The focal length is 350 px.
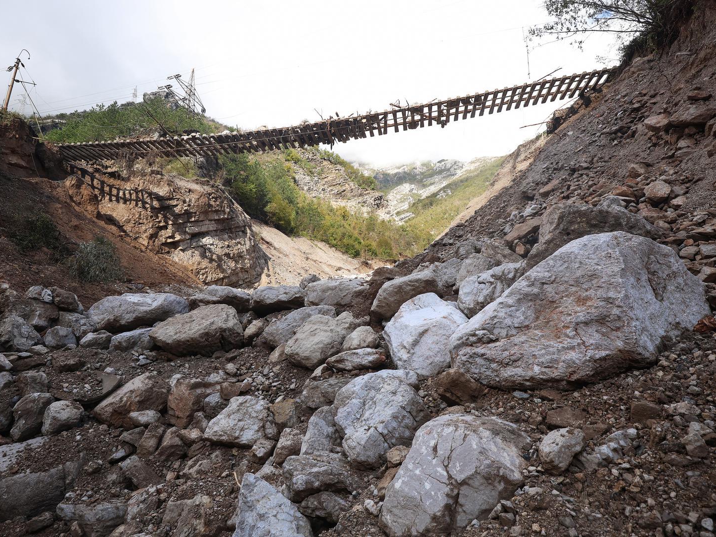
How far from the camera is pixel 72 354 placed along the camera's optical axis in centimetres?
467

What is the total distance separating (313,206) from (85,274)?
19.0m

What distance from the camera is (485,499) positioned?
6.73 feet

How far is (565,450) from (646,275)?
1793 millimetres

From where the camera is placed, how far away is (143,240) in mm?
11773

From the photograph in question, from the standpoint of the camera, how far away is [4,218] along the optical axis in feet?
25.6

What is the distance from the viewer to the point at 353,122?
11.0 meters

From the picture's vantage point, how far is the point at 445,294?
17.3 feet

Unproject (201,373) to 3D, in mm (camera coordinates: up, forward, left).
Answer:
(-1424, 4718, 2127)

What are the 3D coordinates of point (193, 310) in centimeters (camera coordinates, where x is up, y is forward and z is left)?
(-70, 584, 278)

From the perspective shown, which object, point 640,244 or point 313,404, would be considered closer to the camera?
point 640,244

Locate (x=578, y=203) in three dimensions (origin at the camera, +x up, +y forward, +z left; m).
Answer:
(1.03, 5.74, -3.46)

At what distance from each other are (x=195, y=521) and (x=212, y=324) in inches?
110

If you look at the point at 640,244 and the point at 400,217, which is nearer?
the point at 640,244

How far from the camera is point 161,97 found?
825 inches

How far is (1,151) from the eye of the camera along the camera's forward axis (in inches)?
411

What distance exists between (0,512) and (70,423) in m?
0.90

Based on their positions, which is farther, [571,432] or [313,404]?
[313,404]

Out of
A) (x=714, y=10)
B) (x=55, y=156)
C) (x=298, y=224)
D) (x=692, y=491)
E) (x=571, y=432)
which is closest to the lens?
(x=692, y=491)

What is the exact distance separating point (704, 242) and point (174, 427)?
580cm

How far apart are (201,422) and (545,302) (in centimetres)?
375

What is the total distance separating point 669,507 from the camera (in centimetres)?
171

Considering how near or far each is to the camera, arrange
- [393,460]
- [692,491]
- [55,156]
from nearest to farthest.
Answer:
[692,491] < [393,460] < [55,156]
